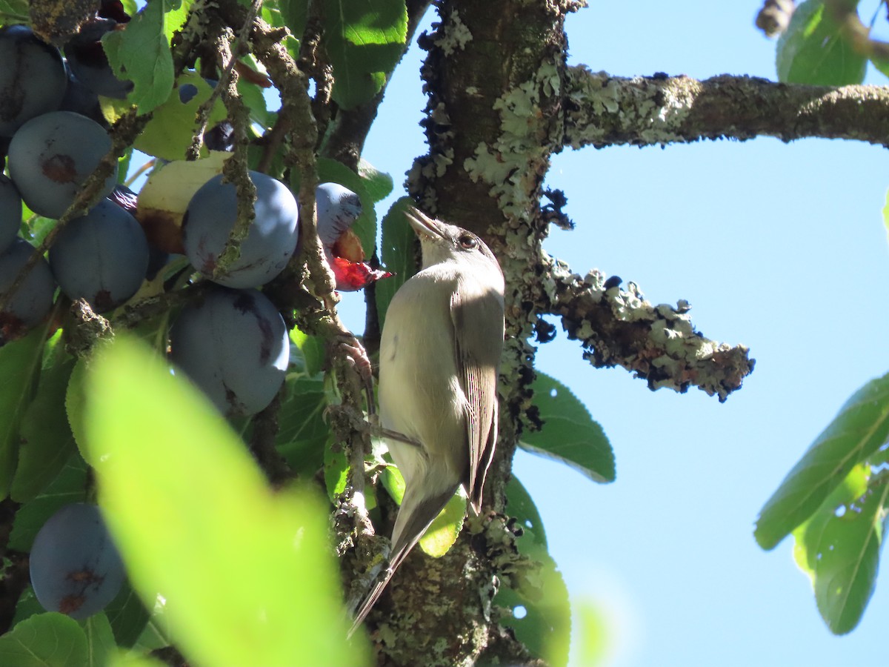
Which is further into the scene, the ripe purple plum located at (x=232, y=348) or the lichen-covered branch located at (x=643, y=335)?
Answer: the lichen-covered branch
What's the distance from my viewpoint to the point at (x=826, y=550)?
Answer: about 44.6 centimeters
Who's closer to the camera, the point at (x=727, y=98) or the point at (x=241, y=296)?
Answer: the point at (x=241, y=296)
